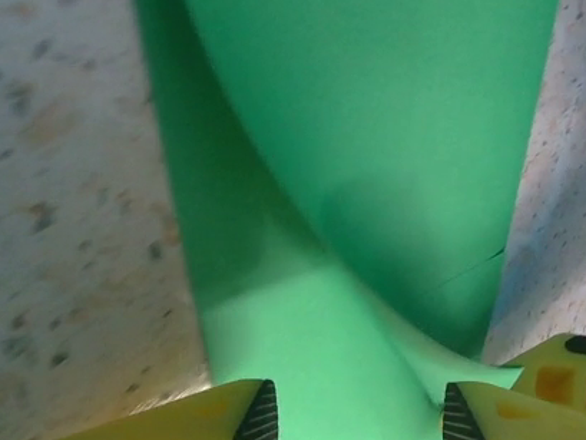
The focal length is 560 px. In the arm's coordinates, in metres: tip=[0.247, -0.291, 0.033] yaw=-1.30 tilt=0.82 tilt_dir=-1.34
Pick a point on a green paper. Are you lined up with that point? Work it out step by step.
Green paper: pixel (378, 59)
Where the gripper would land if lowered vertically: (273, 342)
Error right in the image ≈ 0.029 m
Error up in the image ≈ 0.049 m
Image right, in the arm's axes = (cos(yaw), sin(yaw)) = (cos(-1.30), sin(-1.30)) = (0.267, -0.964)
Image up, in the arm's axes = (-sin(yaw), cos(yaw)) = (0.964, 0.267)
Move = error right × image right + error up × image up = 0.029 × (0.267, -0.964) + 0.049 × (0.964, 0.267) = (0.055, -0.015) m
Target = tip + move = (0.247, -0.291) + (0.055, -0.015) = (0.302, -0.306) m
Length of the move = √(0.055² + (-0.015)²) = 0.057 m
Lined up (within 0.02 m)? 0.057 ≥ 0.02, so no
